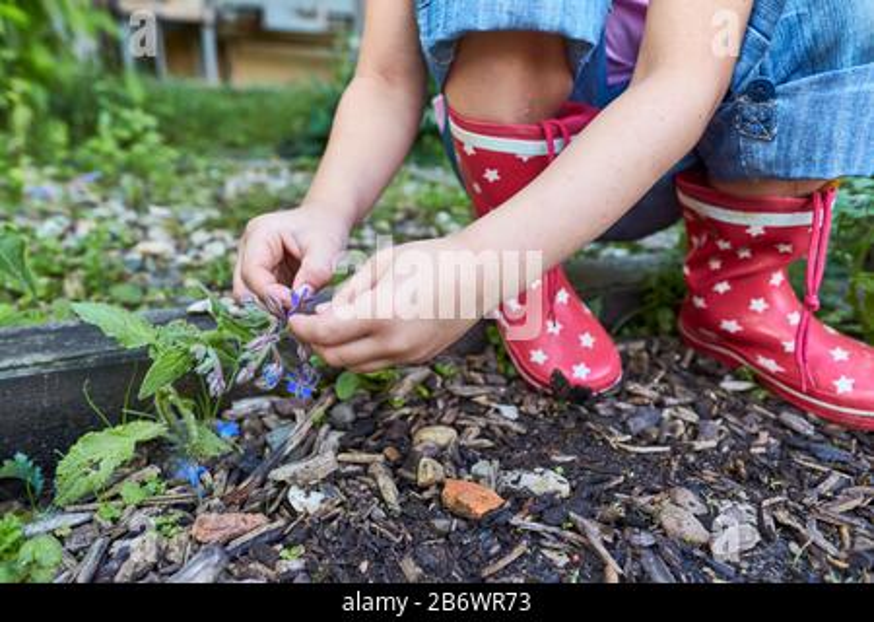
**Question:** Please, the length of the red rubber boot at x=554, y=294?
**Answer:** Approximately 20.4cm.

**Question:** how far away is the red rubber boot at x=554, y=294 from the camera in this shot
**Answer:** It's 97.7cm away.

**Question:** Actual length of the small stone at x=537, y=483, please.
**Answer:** around 4.6cm

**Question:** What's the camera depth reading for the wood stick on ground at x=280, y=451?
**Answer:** That's 87.7cm.

